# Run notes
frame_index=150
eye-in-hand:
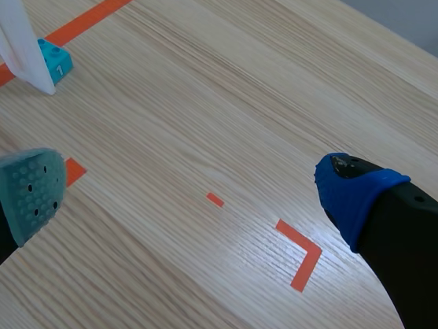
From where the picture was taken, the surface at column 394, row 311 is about 25.0 centimetres away.
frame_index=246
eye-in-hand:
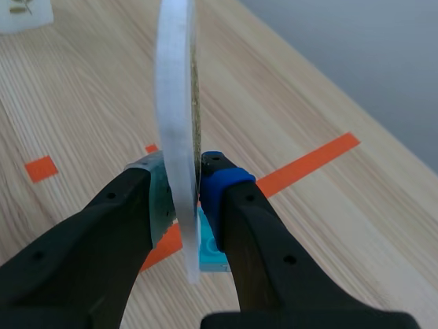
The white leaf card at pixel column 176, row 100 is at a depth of 7.4 centimetres.
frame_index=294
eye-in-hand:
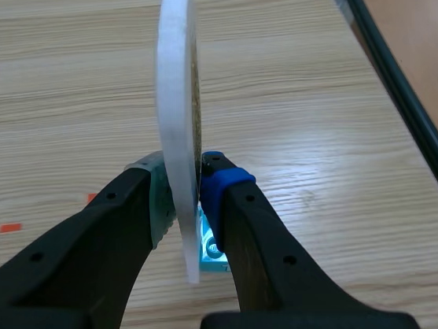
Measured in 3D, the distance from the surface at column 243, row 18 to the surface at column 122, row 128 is 19.5 centimetres.
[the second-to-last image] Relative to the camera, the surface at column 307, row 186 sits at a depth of 31.0 centimetres.
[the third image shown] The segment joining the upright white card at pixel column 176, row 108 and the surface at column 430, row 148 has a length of 35.3 centimetres.
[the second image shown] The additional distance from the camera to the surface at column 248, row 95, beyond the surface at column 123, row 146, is 9.2 centimetres.
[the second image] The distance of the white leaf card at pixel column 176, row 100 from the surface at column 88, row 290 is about 4.9 centimetres.
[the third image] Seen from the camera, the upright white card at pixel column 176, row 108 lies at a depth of 7.4 centimetres.
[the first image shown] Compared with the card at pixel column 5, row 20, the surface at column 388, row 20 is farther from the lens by 84.0 centimetres.
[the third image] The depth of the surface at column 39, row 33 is 33.8 centimetres.
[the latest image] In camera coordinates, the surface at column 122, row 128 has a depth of 27.1 centimetres.
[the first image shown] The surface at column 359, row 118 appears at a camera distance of 32.5 centimetres.
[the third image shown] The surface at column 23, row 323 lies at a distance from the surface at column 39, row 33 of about 38.1 centimetres.
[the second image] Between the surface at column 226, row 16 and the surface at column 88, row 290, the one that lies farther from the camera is the surface at column 226, row 16.
